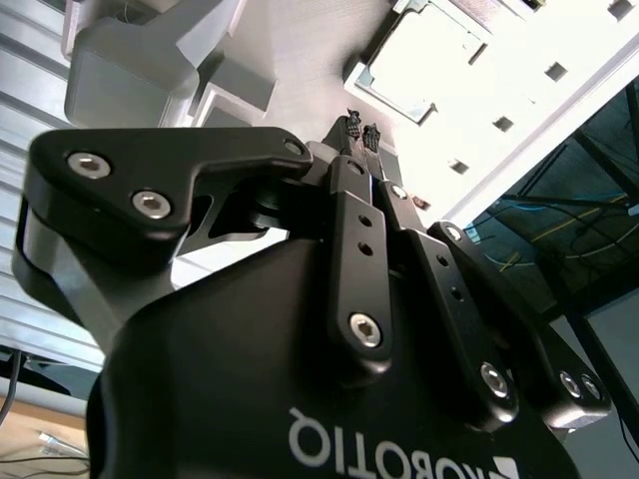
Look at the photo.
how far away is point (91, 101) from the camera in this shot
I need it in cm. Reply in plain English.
From the look of it, point (91, 101) is 10.4 cm from the camera.
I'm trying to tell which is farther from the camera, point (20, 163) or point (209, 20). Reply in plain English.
Comparing how far point (20, 163) and point (209, 20) are from the camera, the farther is point (20, 163).
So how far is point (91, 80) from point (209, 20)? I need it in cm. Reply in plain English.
In the real scene, point (91, 80) and point (209, 20) are separated by 6.3 cm, point to point.
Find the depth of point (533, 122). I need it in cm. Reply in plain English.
The distance between the camera and point (533, 122) comes out to 25.5 cm.
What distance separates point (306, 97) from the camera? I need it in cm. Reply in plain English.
Along the camera's viewing axis, point (306, 97) is 24.4 cm out.
